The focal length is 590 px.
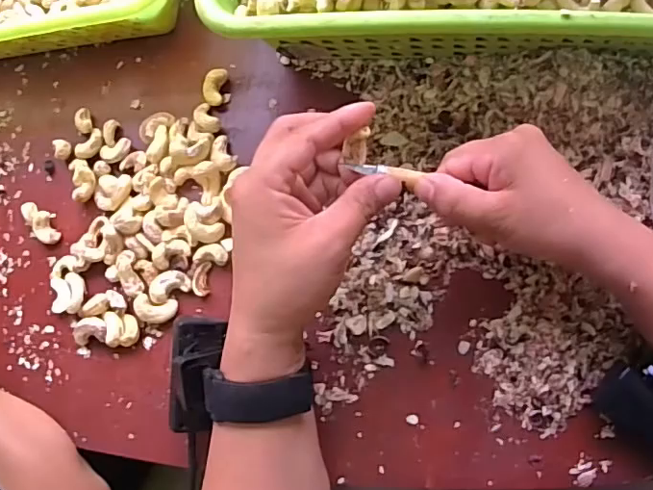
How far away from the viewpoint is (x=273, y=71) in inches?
16.74

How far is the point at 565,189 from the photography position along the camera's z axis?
27.8cm

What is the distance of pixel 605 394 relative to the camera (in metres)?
0.309

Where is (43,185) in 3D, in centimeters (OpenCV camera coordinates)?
(-22.6, -4.6, 43.5)

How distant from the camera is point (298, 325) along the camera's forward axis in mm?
292

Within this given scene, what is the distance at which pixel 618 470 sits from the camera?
1.034ft

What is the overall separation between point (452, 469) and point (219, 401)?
147 millimetres

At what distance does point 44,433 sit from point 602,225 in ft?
1.200

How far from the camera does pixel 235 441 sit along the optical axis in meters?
0.295

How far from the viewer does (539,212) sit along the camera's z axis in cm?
27.9

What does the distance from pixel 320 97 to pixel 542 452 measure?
28.3cm

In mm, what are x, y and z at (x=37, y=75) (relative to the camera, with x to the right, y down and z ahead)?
(-255, -150, 467)

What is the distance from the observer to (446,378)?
349 millimetres

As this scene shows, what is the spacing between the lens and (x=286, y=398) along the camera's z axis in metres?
0.297

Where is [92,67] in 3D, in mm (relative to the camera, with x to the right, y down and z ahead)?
(-196, -150, 456)

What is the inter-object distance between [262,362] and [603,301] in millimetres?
205
